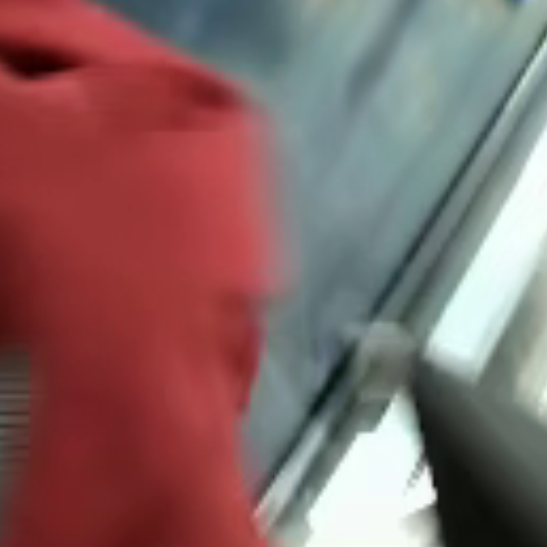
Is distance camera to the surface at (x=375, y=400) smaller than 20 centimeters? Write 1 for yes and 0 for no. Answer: 0
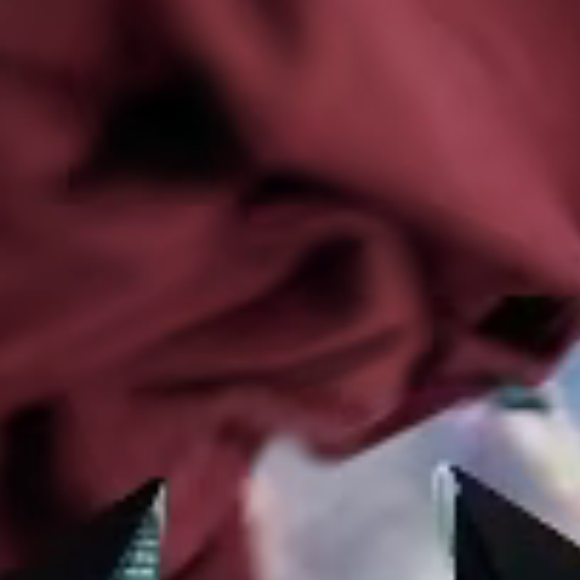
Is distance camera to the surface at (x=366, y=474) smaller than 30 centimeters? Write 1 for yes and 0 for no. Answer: 0
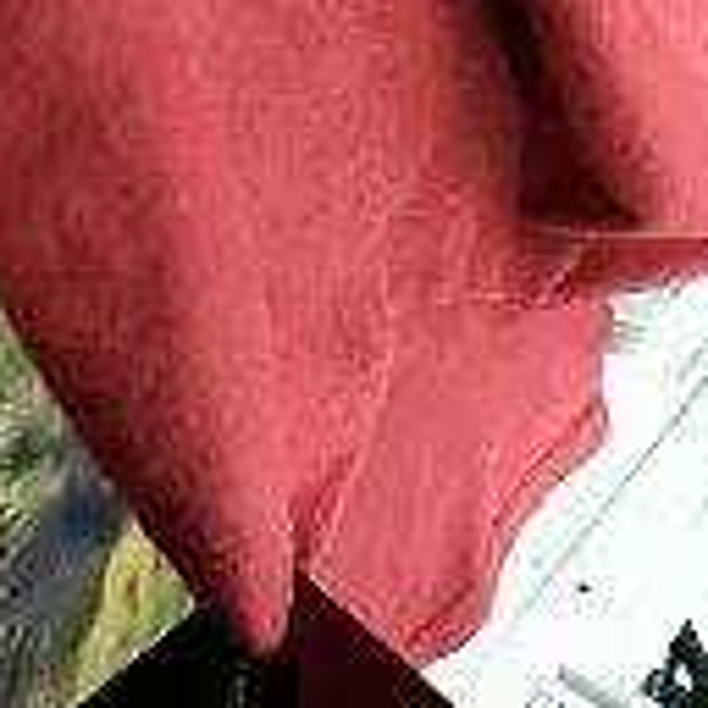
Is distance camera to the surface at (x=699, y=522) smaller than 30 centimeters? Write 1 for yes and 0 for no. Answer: 0
